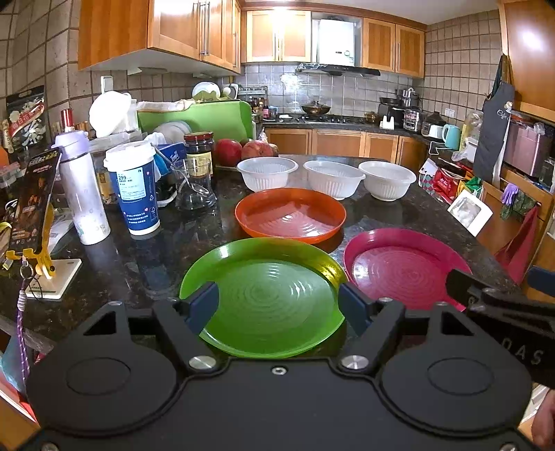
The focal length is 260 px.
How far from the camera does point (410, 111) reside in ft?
8.250

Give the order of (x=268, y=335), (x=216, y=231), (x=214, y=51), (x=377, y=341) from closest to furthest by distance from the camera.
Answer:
(x=377, y=341), (x=268, y=335), (x=216, y=231), (x=214, y=51)

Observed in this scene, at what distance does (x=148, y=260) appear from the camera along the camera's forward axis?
1.166 ft

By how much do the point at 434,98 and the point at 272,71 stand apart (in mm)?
2025

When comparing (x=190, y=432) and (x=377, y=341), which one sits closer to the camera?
(x=190, y=432)

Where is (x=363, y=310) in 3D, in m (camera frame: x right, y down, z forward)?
(0.035, 0.035, 0.101)

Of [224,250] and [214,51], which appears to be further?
[214,51]

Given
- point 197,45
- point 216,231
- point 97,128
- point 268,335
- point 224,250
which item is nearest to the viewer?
point 268,335

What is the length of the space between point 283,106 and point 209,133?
2.903m

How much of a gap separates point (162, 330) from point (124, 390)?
29 millimetres

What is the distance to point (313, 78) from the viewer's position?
9.456 feet

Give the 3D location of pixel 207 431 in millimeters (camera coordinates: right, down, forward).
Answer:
(-15, 41, 39)

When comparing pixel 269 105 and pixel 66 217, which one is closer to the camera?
pixel 66 217

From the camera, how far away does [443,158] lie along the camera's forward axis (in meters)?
1.998

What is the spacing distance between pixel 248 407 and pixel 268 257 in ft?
1.019

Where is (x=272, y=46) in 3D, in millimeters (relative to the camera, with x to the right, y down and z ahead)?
(-95, -2054, 2420)

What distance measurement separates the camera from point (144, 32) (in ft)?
2.030

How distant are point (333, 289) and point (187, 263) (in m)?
0.204

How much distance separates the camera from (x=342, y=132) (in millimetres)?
2667

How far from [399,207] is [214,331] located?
17.53 inches

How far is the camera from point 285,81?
114.76 inches

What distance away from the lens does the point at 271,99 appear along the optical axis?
3043 millimetres

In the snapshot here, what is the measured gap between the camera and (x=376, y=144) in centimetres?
272.1
